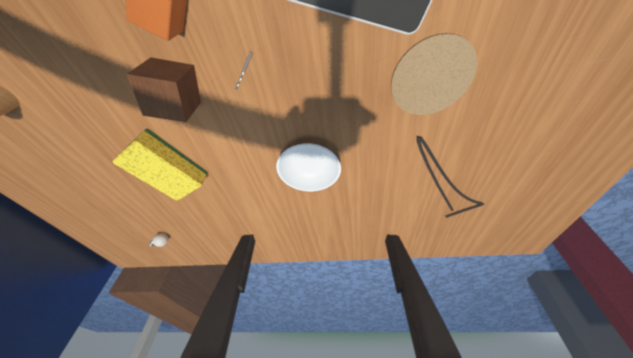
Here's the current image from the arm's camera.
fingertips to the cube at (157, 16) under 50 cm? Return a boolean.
True
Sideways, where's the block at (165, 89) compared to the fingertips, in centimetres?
left: 16.0
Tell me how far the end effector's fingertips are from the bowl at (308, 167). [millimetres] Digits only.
262
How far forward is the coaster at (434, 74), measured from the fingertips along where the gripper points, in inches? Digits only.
8.4
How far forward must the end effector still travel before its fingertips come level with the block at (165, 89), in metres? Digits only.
0.175
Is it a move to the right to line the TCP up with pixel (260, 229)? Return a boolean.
False
